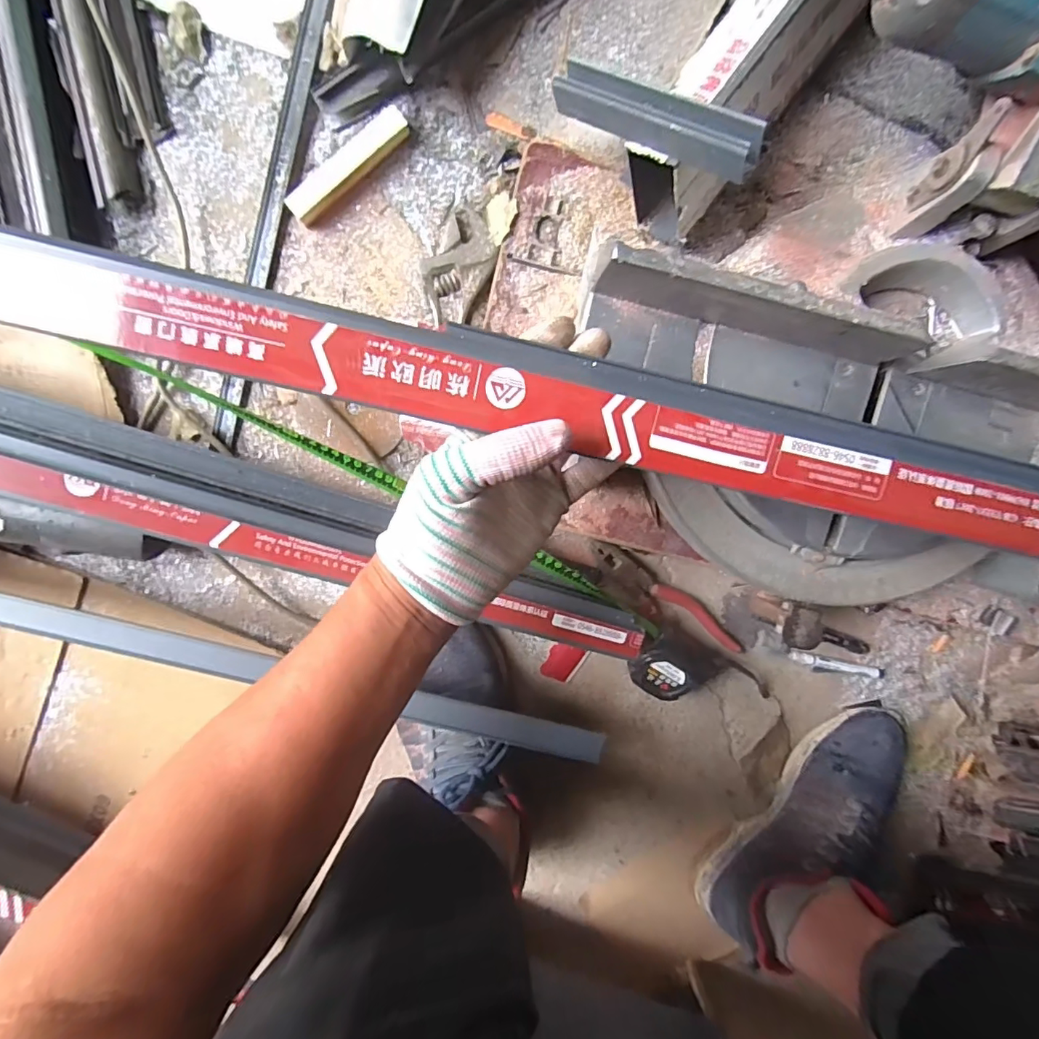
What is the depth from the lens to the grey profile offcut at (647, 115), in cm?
34.3
